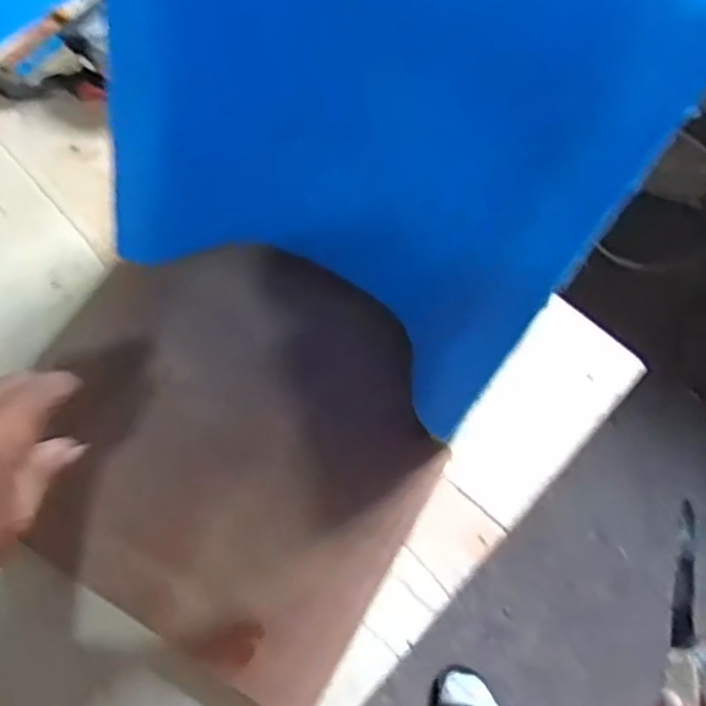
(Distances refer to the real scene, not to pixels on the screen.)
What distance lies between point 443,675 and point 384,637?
526 millimetres

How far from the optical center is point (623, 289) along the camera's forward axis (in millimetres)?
1675

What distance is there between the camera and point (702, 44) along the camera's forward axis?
1.677 ft

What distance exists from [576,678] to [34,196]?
1146mm

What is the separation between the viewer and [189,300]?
36.85 inches

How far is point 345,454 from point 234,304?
0.730 feet

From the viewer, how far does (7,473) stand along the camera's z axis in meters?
0.37

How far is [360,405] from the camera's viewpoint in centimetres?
92.2

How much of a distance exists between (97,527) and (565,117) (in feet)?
2.00

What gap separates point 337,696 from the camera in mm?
826

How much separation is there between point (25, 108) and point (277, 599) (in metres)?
0.78

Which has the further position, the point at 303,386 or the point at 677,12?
the point at 303,386

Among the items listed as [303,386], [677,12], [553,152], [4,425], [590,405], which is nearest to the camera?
[4,425]

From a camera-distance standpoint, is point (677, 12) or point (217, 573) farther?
point (217, 573)

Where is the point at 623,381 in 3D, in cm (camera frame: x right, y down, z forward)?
(33.8, 3.9, 103.3)

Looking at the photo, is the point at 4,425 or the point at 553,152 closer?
the point at 4,425

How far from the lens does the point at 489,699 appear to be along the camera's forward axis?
4.261 ft

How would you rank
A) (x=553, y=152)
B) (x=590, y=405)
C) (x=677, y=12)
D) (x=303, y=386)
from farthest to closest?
(x=590, y=405) > (x=303, y=386) > (x=553, y=152) > (x=677, y=12)

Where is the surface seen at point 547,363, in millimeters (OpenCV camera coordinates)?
(248, 16, 1049)

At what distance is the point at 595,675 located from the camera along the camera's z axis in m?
1.34

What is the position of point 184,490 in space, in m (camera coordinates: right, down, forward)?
(-0.190, 0.155, 0.854)

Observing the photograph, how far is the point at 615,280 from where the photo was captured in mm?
1671

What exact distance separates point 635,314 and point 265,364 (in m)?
1.01
